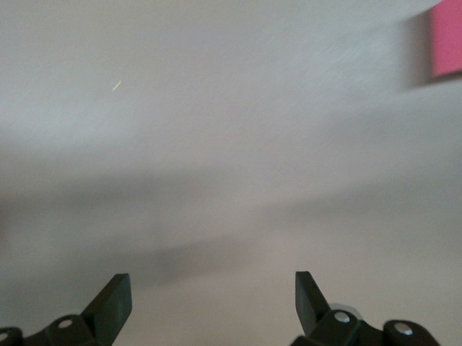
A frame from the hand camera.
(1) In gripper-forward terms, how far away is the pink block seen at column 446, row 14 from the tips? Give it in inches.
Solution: 3.8
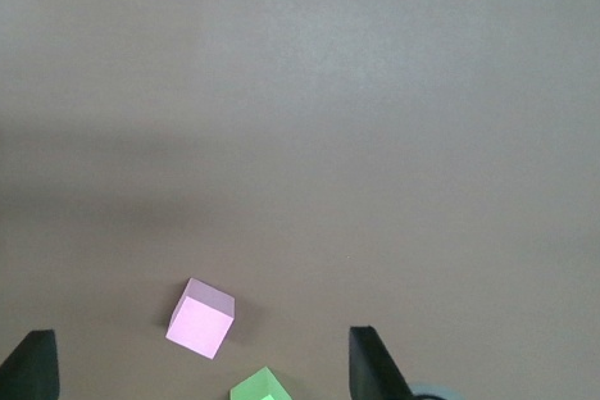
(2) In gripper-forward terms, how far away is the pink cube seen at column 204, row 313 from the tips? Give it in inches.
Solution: 15.8
